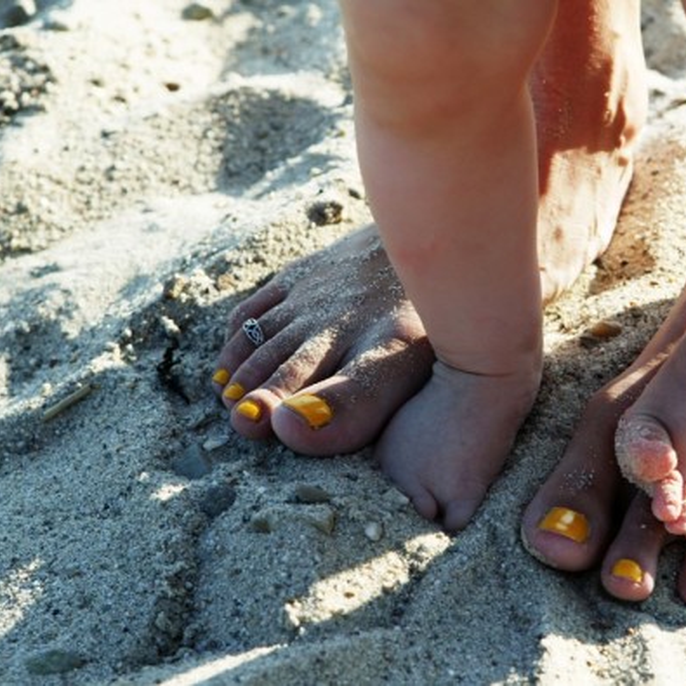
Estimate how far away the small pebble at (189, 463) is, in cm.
197.2
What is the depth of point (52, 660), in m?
1.631
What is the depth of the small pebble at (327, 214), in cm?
251.8
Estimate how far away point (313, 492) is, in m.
1.832
